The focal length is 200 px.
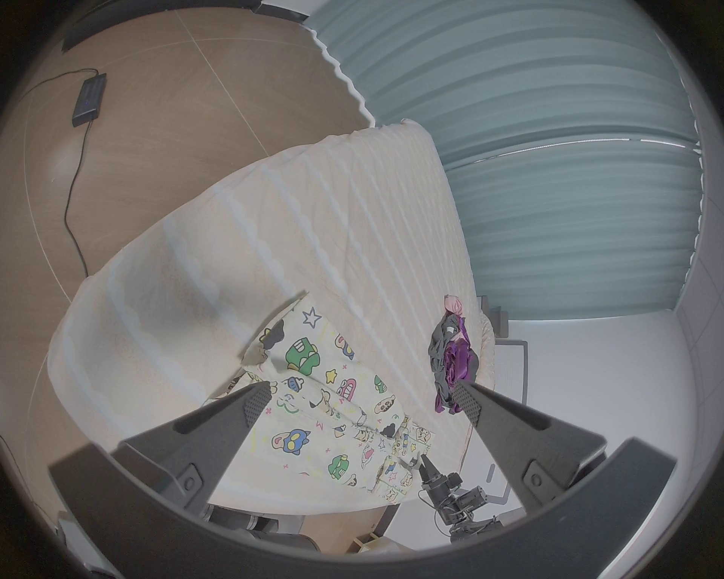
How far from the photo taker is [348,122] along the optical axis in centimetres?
103.2

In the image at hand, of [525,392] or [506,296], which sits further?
[506,296]

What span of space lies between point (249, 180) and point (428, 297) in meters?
0.540

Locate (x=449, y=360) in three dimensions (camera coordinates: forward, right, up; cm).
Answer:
(64.2, 31.6, -25.4)

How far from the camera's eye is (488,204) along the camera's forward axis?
1238 mm

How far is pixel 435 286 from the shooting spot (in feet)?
2.128

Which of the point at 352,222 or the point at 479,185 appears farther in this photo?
the point at 479,185

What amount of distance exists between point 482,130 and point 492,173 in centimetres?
29.7

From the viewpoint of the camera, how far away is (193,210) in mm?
159

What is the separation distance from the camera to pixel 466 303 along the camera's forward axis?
1.061 m

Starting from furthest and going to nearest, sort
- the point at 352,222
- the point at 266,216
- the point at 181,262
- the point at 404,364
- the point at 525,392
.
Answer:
the point at 525,392, the point at 404,364, the point at 352,222, the point at 266,216, the point at 181,262

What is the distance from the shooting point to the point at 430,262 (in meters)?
0.628

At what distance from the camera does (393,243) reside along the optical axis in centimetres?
44.1

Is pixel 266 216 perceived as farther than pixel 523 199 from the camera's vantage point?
No

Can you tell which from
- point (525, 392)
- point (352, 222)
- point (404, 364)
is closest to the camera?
point (352, 222)

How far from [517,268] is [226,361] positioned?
6.663 feet

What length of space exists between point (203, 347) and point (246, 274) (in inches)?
3.42

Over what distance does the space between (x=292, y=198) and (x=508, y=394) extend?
2.086 m

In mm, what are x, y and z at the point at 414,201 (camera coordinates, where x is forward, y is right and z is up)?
(575, 169, 279)

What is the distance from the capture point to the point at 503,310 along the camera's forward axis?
190.3cm

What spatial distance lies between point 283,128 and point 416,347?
101.4cm

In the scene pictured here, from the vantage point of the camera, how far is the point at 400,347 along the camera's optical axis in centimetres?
43.8

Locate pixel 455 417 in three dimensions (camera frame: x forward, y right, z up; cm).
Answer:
(88.1, 51.2, -69.8)
